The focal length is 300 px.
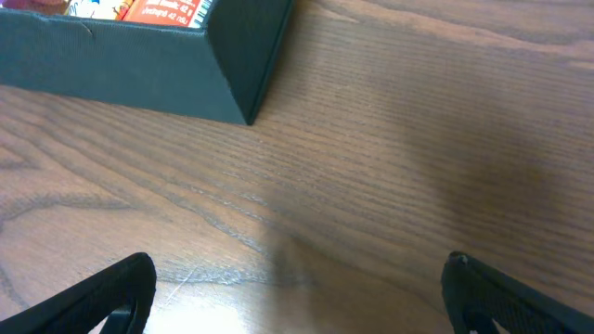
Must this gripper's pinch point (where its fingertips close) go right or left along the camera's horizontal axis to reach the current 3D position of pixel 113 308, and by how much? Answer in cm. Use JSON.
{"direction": "left", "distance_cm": 4.5}

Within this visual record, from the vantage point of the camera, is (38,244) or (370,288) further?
(38,244)

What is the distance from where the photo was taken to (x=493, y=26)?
20.9 centimetres

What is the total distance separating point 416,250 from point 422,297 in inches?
0.89

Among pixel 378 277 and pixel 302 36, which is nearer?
pixel 378 277

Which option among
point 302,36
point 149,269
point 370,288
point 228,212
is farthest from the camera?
point 302,36

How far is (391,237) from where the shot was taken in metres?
0.160

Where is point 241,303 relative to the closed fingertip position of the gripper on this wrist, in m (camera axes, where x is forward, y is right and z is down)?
(0.059, -0.027, 0.036)

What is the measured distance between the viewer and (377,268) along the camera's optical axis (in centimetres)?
15.4

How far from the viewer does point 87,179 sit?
7.54 inches

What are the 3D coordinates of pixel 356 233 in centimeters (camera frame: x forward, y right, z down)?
(16.2, 3.4, 3.6)

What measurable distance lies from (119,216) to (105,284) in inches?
4.83

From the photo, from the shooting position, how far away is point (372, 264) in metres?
0.155

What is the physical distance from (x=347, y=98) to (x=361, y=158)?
43mm

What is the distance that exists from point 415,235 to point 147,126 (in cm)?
18.1

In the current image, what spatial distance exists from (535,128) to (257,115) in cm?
16.9

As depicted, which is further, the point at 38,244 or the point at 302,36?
the point at 302,36

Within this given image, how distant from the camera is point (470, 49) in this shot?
20.3 cm

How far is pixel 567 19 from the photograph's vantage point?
0.205 m

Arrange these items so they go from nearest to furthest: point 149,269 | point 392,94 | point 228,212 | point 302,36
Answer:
point 149,269, point 228,212, point 392,94, point 302,36

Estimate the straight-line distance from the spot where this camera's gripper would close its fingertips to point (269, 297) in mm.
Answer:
69

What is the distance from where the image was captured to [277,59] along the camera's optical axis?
21.5cm

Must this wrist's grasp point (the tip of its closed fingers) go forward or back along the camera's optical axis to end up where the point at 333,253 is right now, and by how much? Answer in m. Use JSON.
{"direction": "forward", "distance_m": 0.065}

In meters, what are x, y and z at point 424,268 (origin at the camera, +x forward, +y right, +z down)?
(0.152, 0.066, 0.052)

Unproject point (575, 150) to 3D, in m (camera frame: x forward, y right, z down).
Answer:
(0.169, 0.159, -0.008)

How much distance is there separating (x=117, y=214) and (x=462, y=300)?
18.1 cm

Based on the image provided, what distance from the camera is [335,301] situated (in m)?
0.150
